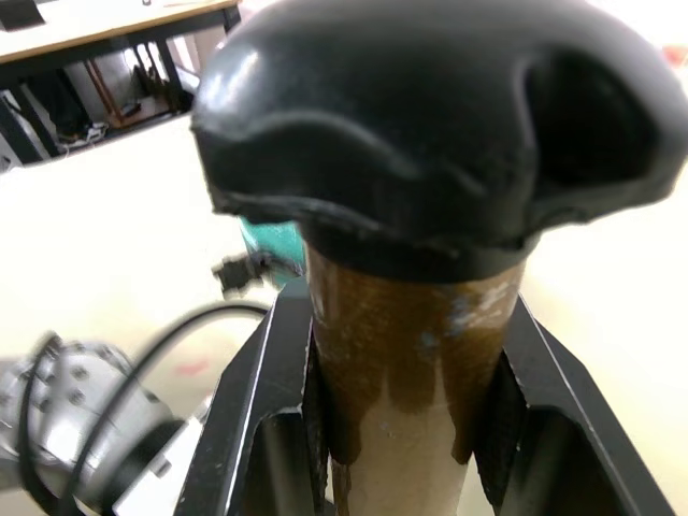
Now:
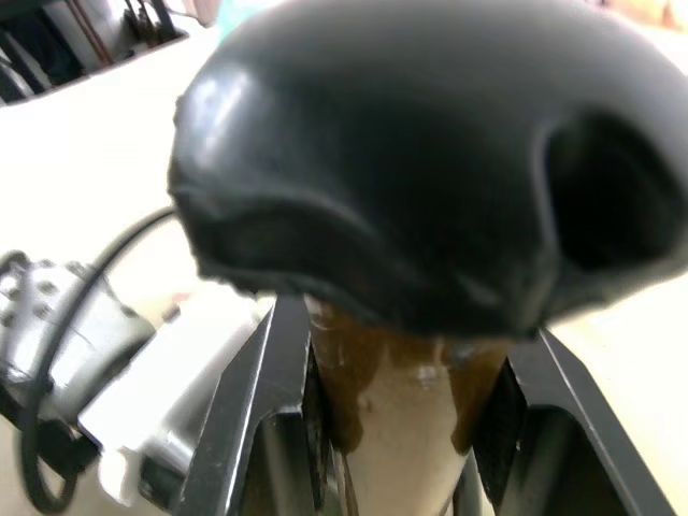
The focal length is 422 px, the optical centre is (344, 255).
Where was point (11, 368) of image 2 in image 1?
[43, 451]
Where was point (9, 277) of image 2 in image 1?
[45, 362]
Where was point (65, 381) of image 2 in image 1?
[95, 465]
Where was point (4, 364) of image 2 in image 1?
[38, 448]
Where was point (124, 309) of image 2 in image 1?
[146, 393]
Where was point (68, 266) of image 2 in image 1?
[97, 350]
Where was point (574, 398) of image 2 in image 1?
on the gripper
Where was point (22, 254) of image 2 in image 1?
[56, 336]
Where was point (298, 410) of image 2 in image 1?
on the gripper
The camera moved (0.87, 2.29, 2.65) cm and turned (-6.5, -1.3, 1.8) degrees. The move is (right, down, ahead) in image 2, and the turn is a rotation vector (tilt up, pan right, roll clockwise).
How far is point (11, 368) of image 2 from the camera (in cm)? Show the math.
Same point in image 1: (43, 451)
Lens distortion: small
Corrected for the turn = (43, 451) rotated by (6.5, 1.3, -1.8) degrees = (75, 402)
Parallax in x = 75 - 11 = 64 px
Pixels from centre = 75 - 344 = -269 px
Depth = (focal length × move right - pixels from centre × move ahead) / parallax = (422 × 0.87 - (-269) × 2.65) / 64 = (367.14 - (-712.85)) / 64 = 1079.99 / 64 = 16.9 cm
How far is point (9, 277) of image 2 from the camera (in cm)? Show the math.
Same point in image 1: (45, 362)
Lens distortion: small
Corrected for the turn = (45, 362) rotated by (6.5, 1.3, -1.8) degrees = (68, 320)
Parallax in x = 68 - 9 = 59 px
Pixels from centre = 68 - 344 = -276 px
Depth = (focal length × move right - pixels from centre × move ahead) / parallax = (422 × 0.87 - (-276) × 2.65) / 59 = (367.14 - (-731.4)) / 59 = 1098.54 / 59 = 18.6 cm
